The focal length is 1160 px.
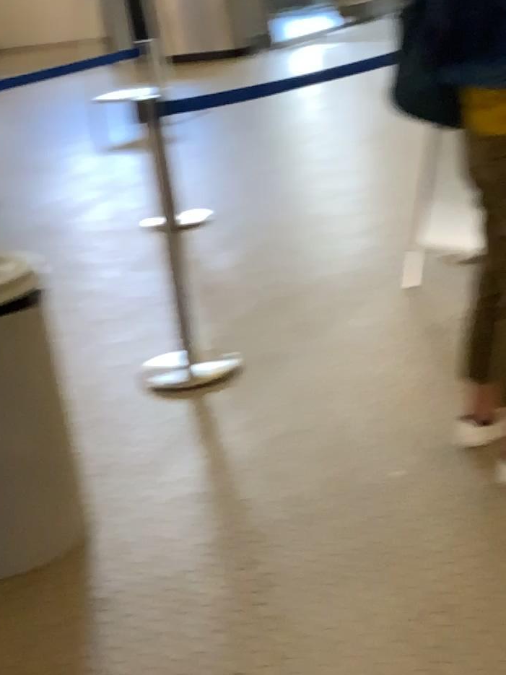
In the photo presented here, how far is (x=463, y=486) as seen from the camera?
301 cm

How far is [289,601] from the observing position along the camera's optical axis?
2.63 metres

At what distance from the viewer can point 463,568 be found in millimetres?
2649

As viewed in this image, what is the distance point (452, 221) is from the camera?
193 inches

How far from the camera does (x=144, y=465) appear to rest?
3.44 meters

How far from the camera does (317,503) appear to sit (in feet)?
9.99

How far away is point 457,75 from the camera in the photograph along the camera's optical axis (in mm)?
2758

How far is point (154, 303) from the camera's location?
15.7 feet

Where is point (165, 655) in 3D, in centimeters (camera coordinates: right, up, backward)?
(-18, -68, -251)

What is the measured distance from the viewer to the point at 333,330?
430 cm

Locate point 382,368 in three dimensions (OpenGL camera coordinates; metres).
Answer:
(0.44, -0.10, -3.89)
